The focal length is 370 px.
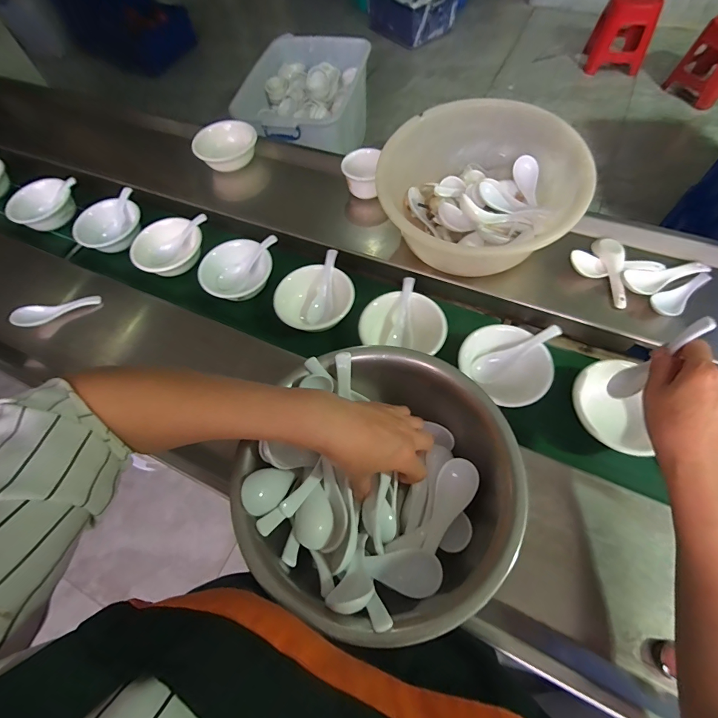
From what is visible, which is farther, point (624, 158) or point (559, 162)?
point (624, 158)

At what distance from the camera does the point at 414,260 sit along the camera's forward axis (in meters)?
0.557

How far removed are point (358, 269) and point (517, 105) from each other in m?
0.316

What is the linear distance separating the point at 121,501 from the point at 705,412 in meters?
1.546

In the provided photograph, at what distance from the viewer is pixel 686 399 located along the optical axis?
31.2 cm

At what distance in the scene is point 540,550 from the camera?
0.375 meters

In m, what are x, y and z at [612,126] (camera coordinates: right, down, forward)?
(1.415, -1.297, 2.066)

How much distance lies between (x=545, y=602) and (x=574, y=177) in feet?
1.619

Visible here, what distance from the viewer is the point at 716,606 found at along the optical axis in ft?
0.844

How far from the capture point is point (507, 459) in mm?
333

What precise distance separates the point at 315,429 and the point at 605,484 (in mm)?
330

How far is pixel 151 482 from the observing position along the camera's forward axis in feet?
4.326

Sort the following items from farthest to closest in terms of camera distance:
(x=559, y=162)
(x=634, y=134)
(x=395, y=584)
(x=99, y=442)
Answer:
(x=634, y=134), (x=559, y=162), (x=395, y=584), (x=99, y=442)

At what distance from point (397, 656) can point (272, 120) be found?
1.986 meters

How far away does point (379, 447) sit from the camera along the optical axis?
29.5 centimetres

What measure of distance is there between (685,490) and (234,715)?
1.137ft

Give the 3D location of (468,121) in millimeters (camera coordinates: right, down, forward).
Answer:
(159, -344, 536)

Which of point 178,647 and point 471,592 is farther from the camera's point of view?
point 471,592

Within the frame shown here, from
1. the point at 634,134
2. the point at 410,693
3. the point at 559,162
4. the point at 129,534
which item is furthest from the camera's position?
the point at 634,134

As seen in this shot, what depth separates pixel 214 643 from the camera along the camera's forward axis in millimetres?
201

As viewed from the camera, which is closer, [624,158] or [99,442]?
[99,442]

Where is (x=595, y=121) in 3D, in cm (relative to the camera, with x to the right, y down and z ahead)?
(133.8, -134.1, 209.3)

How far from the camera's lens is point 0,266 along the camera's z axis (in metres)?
0.918
